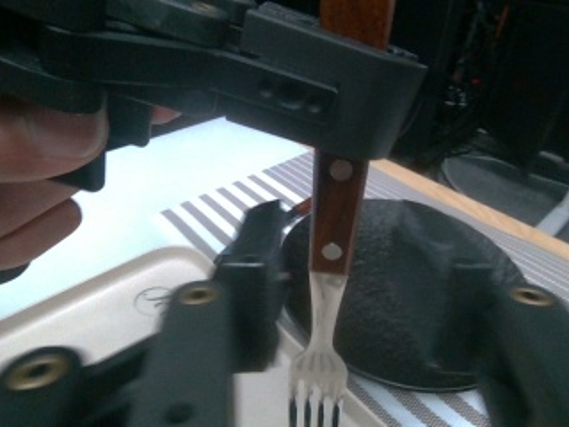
In this picture, how far from the camera is the fork at (329,267)?
Approx. 119 mm.
From the camera, how far is the round black plate at (424,294)?
Approx. 102 mm.
Distance, the fork at (329,267) to the round black plate at (424,294)?
Approx. 29 mm.
Point (141,278) and point (239,64): which one is nearer to the camera?
Point (239,64).
what depth is point (496,50) at
Approx. 1734 mm.
Estimate how far from the lens point (520,198) is.
Approx. 1611 mm.
Let me know the depth of point (178,314).
Approx. 80 mm.
So how far away from us is point (230,265) in this picture?
Approx. 91 mm.
